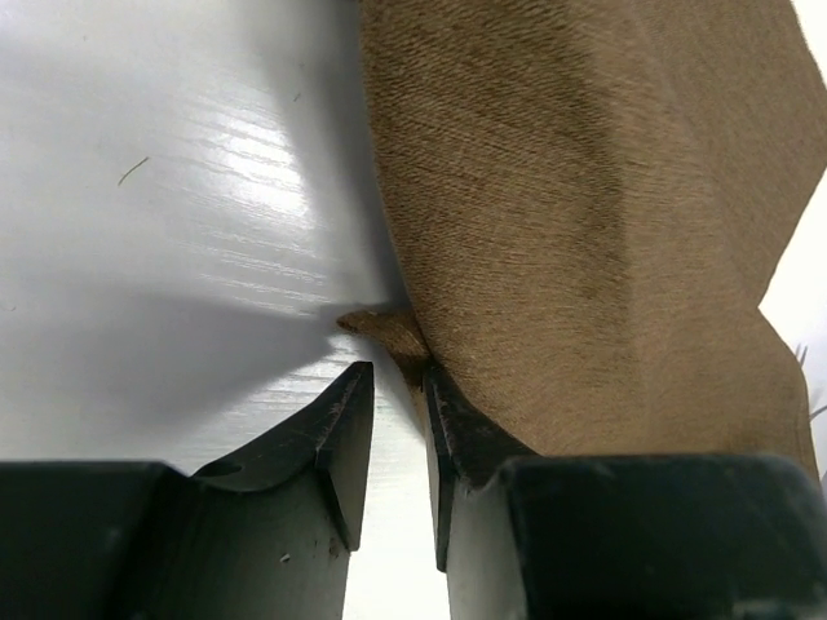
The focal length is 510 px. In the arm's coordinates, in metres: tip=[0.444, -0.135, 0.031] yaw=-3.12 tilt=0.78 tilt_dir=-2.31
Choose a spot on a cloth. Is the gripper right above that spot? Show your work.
Cloth: pixel (601, 167)
Going straight down, the gripper lands at: (385, 364)
Offset right in the image ≈ 0.048 m
Offset up in the image ≈ 0.058 m
Image right, in the arm's axes = (cos(yaw), sin(yaw)) = (cos(-3.12), sin(-3.12)) = (-1.000, -0.022)
Image up, in the arm's axes = (-sin(yaw), cos(yaw)) = (0.022, -1.000)
Move = offset right * image right + offset up * image up = 0.048 * (-1.000, -0.022) + 0.058 * (0.022, -1.000) = (-0.047, -0.059) m
Target = tip + move = (0.444, -0.135) + (-0.047, -0.059) = (0.397, -0.194) m
Distance to move = sqrt((-0.047)^2 + (-0.059)^2) = 0.075 m
Lined up (within 0.02 m)? 0.075 >= 0.02, so no
